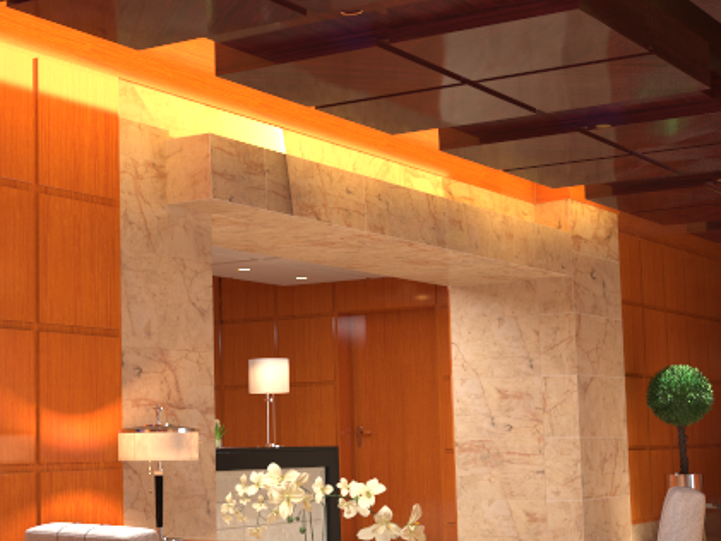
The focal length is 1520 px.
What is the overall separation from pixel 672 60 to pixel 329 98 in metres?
2.00

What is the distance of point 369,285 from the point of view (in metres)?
17.5

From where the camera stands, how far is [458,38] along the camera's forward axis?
809 centimetres

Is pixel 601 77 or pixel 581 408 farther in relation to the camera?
pixel 581 408

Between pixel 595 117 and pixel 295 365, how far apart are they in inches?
313

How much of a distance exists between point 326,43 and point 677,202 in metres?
6.55

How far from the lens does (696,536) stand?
644 centimetres

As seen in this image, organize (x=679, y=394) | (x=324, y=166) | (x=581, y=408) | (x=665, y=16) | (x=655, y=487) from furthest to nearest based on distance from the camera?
1. (x=655, y=487)
2. (x=679, y=394)
3. (x=581, y=408)
4. (x=324, y=166)
5. (x=665, y=16)

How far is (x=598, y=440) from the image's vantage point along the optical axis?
15.2 metres

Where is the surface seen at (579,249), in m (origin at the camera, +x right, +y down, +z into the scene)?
(2.12, -0.21, 15.18)

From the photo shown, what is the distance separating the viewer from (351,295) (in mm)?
17622

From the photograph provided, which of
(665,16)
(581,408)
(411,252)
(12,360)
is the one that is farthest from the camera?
(581,408)

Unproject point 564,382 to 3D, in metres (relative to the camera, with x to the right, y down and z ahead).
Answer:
(1.94, 1.08, 14.91)

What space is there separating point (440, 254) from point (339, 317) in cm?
504

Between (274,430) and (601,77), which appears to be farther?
(274,430)

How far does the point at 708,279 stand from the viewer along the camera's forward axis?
785 inches

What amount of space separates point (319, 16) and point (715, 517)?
13276 millimetres

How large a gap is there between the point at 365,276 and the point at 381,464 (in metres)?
2.59

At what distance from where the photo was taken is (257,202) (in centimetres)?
1008

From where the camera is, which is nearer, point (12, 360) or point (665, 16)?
point (12, 360)

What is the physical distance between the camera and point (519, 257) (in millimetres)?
13866

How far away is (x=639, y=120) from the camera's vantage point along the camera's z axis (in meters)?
10.5

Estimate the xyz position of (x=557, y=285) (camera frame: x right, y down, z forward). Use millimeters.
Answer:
(1888, 143, 15022)
